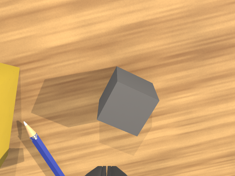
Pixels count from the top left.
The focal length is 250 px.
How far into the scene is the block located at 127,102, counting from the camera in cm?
15.4 cm

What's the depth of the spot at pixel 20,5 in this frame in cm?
15.9 cm

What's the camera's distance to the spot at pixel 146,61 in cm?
17.5 cm

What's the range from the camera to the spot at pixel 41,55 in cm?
17.2 cm

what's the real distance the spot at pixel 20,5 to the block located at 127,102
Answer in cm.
9.2 cm

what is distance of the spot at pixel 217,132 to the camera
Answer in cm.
19.9 cm

